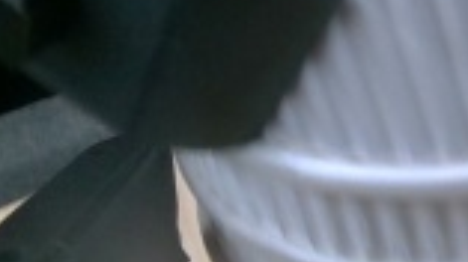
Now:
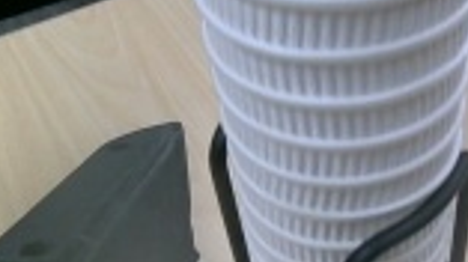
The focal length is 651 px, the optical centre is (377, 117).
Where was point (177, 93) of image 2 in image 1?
out of view
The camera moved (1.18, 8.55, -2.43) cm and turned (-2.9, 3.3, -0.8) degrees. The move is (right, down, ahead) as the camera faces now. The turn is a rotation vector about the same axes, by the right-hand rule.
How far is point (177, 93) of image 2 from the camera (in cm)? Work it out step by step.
In image 1: out of view, so can't triangulate
Depth ≈ 43.0 cm
